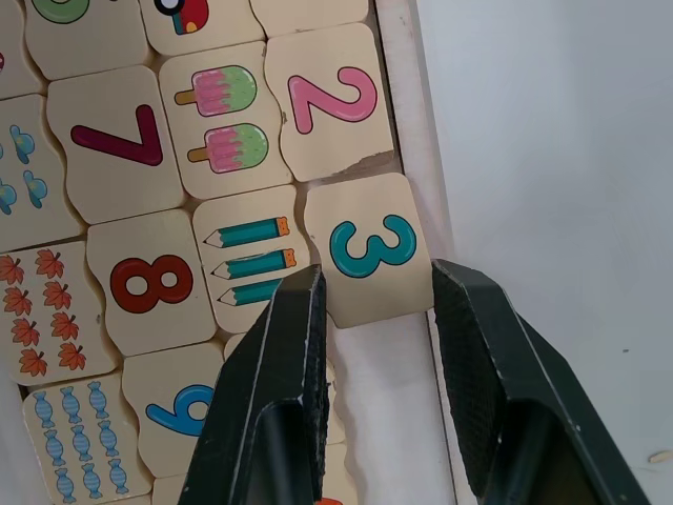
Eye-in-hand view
point (539, 105) depth estimate	0.111 meters
depth to point (280, 178)	0.107 meters
point (156, 167) range from camera	0.104 meters
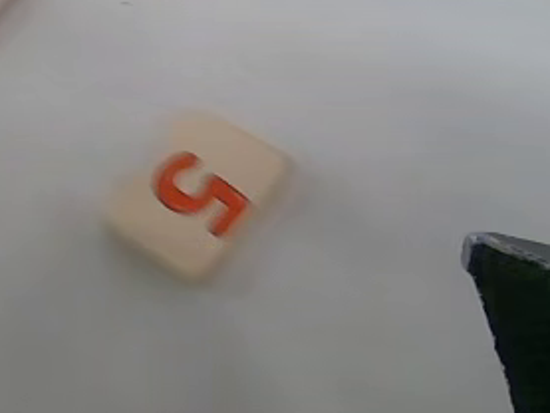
point (300, 141) depth estimate	0.180 meters
depth to point (163, 213)	0.166 meters
point (203, 368) range from camera	0.148 meters
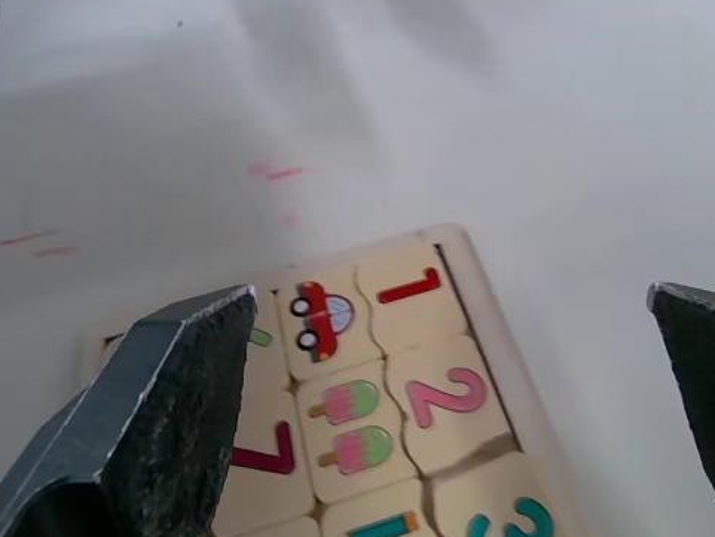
point (336, 195) depth estimate	0.220 meters
depth to point (195, 500)	0.076 meters
point (314, 499) range from camera	0.153 meters
